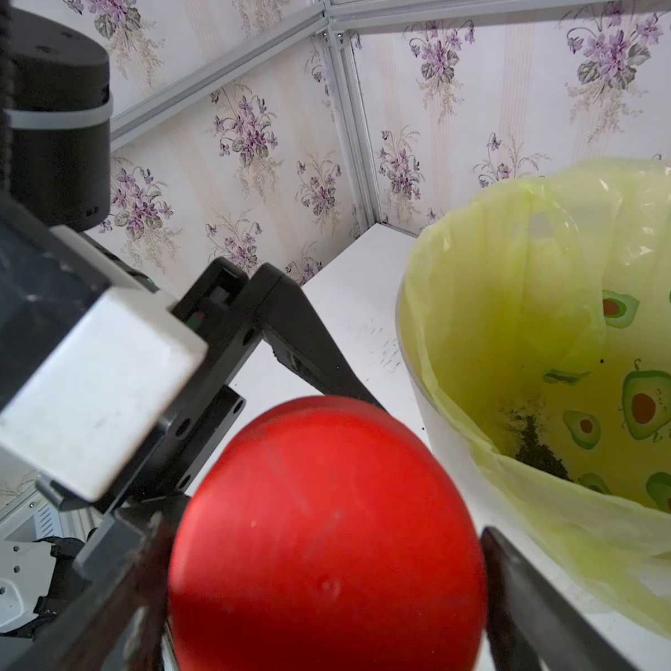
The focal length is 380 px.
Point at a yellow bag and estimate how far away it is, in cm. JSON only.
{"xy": [650, 262], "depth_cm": 30.2}
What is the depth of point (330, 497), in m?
0.08
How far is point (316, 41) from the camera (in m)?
0.66
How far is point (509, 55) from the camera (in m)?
0.50
